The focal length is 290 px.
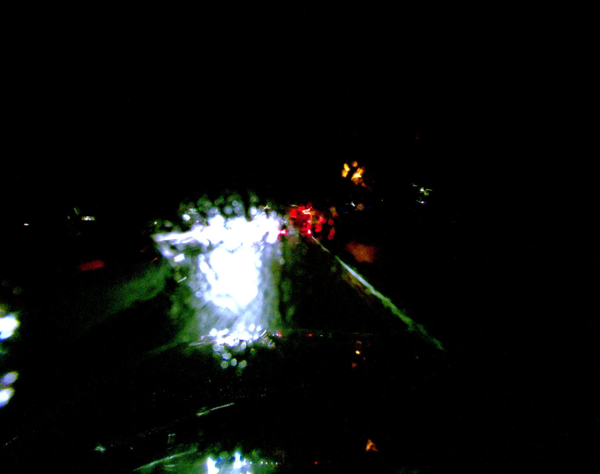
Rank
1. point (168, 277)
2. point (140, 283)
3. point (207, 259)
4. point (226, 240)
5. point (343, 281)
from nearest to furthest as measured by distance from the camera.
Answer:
point (140, 283), point (168, 277), point (343, 281), point (207, 259), point (226, 240)

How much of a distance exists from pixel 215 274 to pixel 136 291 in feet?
13.9

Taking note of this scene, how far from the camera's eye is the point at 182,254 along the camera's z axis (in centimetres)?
568

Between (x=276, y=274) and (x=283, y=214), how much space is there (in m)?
6.08

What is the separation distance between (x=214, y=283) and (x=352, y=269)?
381cm

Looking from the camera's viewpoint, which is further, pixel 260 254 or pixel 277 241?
pixel 277 241

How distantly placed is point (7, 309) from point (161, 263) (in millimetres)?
2687

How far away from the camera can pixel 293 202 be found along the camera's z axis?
13.8 metres

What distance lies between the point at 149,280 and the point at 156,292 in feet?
0.95

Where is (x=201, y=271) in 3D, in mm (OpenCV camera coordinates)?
(-3044, 1052, 8972)

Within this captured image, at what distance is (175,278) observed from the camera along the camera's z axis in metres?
5.47

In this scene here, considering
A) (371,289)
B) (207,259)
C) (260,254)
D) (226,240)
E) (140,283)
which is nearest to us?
(140,283)

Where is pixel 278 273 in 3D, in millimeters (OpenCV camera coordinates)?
(-619, 1011, 8408)

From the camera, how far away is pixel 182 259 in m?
5.84

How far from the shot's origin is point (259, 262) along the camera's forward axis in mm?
10378

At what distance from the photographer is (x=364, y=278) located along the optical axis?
23.1 ft

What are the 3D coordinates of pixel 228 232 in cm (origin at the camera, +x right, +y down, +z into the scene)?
(-437, -28, 1771)

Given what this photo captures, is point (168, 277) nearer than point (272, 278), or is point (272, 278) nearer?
point (168, 277)

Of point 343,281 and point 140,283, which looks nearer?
point 140,283

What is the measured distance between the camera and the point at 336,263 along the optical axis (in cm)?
1010

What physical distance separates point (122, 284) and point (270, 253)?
31.7ft

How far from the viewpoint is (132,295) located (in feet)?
13.4

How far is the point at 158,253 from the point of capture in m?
5.00
